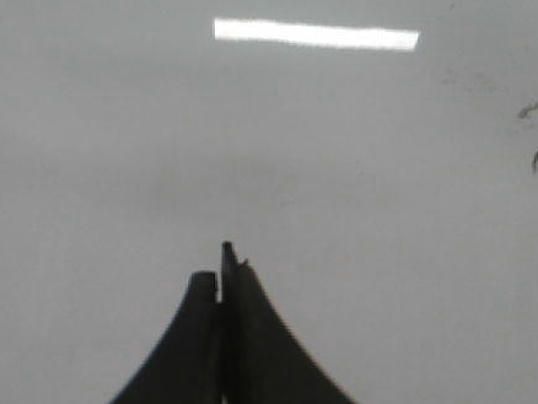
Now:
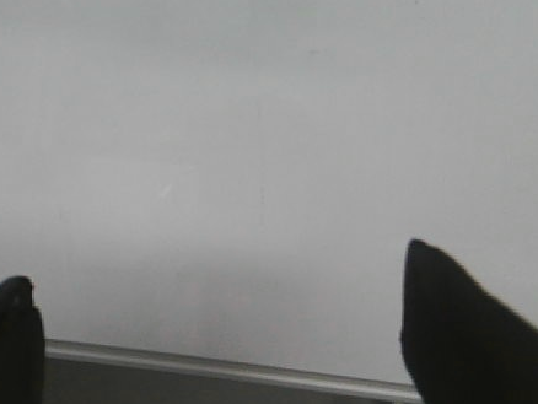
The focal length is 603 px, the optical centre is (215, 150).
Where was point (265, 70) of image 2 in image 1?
[247, 218]
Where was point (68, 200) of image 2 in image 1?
[78, 343]
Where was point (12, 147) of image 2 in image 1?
[35, 294]
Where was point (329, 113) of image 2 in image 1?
[300, 253]
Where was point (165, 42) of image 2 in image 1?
[167, 197]
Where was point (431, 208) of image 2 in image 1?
[395, 339]
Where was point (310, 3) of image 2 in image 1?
[277, 164]
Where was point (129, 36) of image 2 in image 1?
[139, 193]
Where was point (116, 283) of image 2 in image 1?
out of view
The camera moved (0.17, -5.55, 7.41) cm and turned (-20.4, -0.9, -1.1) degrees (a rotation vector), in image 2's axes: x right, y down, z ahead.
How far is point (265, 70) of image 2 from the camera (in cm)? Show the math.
Same point in image 1: (247, 218)
Lens distortion: small
Without the rotation = (247, 218) rotated by (20.4, 0.9, 1.1) degrees = (258, 1)
Disparity in y = 1 - 70 = -69 px
Pixels from centre = 1 - 150 = -149 px
Depth = (focal length · move down - pixels from centre · move ahead) / disparity = (603 · (-5.55) - (-149) · 7.41) / (-69) = (-3346.65 - (-1104.09)) / (-69) = -2242.56 / (-69) = 32.5 cm
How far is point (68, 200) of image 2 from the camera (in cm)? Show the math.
Same point in image 1: (78, 343)
Lens distortion: small
Without the rotation = (78, 343) rotated by (20.4, 0.9, 1.1) degrees = (93, 119)
Disparity in y = 119 - 200 = -81 px
Pixels from centre = 119 - 150 = -31 px
Depth = (focal length · move down - pixels from centre · move ahead) / disparity = (603 · (-5.55) - (-31) · 7.41) / (-81) = (-3346.65 - (-229.71)) / (-81) = -3116.94 / (-81) = 38.5 cm
